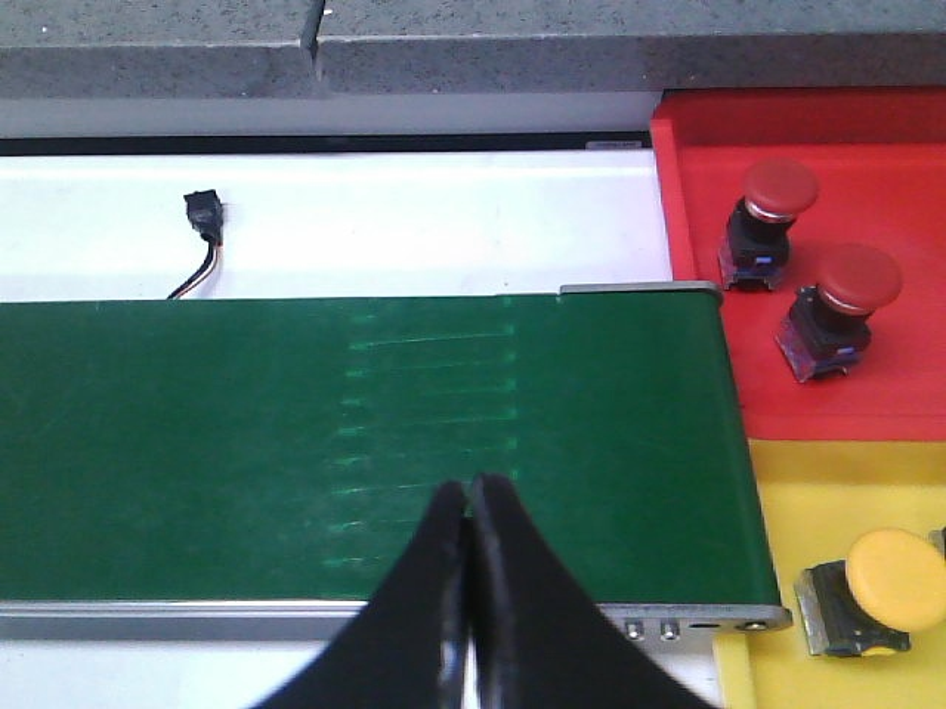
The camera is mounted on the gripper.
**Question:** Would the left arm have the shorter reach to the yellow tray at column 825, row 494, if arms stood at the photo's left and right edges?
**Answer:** no

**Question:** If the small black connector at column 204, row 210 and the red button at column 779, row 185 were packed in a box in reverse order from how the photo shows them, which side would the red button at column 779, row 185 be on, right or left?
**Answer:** left

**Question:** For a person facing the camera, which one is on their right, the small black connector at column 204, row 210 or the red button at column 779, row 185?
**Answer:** the small black connector

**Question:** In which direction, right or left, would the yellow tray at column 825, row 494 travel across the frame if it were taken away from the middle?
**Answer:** right

